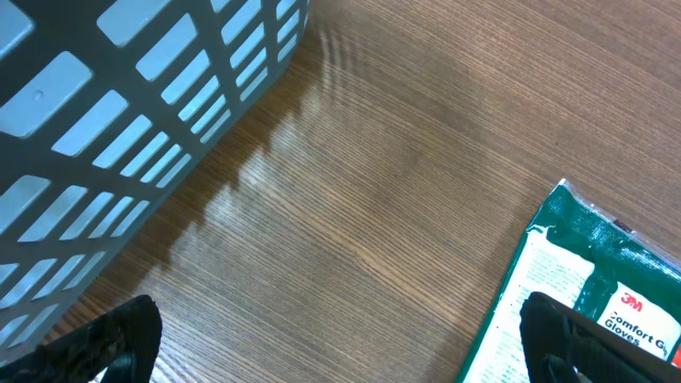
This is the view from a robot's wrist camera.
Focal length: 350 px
What's the forward offset of the green package from the fingertips along the tool axis?
Roughly 0.137 metres.
Would the gripper have to move left or right to meet the green package?
right
